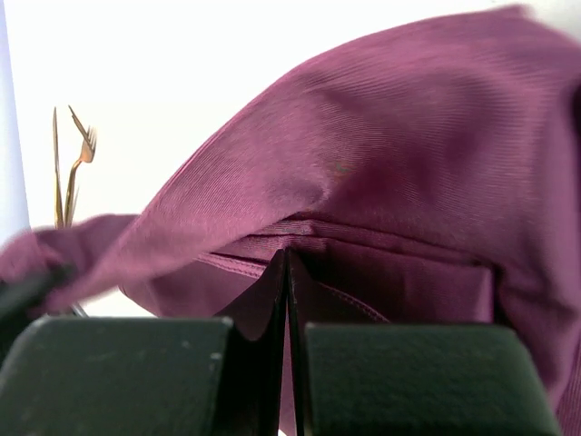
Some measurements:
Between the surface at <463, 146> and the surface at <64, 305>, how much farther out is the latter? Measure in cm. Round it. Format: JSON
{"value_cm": 6}

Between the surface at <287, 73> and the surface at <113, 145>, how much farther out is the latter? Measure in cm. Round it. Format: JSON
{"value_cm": 16}

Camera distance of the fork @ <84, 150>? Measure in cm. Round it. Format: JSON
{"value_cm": 34}

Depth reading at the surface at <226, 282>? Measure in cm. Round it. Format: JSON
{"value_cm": 18}

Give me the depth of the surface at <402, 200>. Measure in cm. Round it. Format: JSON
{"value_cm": 12}

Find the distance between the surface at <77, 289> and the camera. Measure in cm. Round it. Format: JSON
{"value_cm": 17}

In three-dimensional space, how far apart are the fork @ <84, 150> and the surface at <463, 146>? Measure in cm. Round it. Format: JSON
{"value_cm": 35}

